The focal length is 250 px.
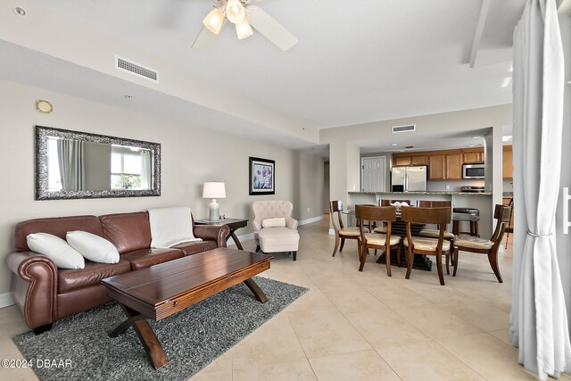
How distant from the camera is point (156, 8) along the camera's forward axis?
204cm

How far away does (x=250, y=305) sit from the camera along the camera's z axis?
245 centimetres

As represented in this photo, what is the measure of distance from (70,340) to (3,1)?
8.32ft

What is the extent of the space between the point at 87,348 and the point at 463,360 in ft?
8.47

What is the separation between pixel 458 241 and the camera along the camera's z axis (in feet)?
10.4

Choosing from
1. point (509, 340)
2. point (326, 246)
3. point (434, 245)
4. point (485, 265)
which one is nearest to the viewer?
point (509, 340)

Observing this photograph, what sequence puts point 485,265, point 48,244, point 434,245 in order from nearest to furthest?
point 48,244 < point 434,245 < point 485,265

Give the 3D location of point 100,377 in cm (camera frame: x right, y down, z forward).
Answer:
(-111, 113, 152)

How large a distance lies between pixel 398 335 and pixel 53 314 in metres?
2.75

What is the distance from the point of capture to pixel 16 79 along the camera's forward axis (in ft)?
8.23

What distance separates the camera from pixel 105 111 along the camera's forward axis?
324 cm

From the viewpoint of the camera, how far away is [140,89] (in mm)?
2787

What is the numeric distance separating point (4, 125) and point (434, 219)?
460 centimetres

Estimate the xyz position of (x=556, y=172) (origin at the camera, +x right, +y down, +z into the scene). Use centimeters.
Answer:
(157, -10, 147)

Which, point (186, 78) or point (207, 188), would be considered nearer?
point (186, 78)

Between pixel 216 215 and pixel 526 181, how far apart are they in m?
3.72

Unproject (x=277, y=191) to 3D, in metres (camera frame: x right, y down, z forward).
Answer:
(-0.22, 0.02, 6.54)

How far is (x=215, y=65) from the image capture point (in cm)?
298

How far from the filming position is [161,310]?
1.60 metres

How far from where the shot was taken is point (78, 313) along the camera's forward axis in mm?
2314

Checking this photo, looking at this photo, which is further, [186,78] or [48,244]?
[186,78]

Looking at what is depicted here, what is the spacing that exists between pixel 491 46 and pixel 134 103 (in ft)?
13.0
